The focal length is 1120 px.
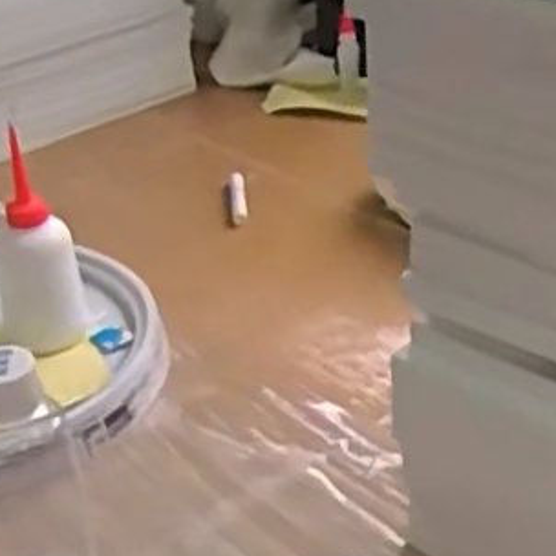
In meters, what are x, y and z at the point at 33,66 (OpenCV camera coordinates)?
(-0.265, -0.229, 1.215)

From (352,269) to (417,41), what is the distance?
50.7cm

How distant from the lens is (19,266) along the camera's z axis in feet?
2.66

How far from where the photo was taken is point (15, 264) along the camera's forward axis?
81.3 centimetres

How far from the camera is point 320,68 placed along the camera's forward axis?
129.0 cm

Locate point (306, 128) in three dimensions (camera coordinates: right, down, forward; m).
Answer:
(0.030, -0.162, 1.233)

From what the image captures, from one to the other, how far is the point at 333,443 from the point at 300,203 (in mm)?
357

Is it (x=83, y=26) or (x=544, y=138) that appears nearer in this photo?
(x=544, y=138)

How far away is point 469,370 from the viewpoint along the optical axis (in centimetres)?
52.6

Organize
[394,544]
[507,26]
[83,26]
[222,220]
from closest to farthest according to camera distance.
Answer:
[507,26]
[394,544]
[222,220]
[83,26]

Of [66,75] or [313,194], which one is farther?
[66,75]

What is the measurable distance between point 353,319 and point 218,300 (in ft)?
0.43

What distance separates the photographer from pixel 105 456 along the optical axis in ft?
2.44

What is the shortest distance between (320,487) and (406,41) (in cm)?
34.7

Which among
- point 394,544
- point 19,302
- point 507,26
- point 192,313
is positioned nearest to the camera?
point 507,26

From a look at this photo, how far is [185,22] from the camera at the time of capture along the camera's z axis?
123.7 cm

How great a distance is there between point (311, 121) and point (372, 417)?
1.722ft

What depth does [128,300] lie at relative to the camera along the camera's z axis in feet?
2.82

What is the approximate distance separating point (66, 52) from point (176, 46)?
0.393 feet

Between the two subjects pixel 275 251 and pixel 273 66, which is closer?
pixel 275 251

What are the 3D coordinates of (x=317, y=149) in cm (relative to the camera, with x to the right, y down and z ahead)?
(4.0, -13.3, 116.9)

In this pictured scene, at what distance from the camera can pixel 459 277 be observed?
517 millimetres

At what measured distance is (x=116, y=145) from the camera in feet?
3.98
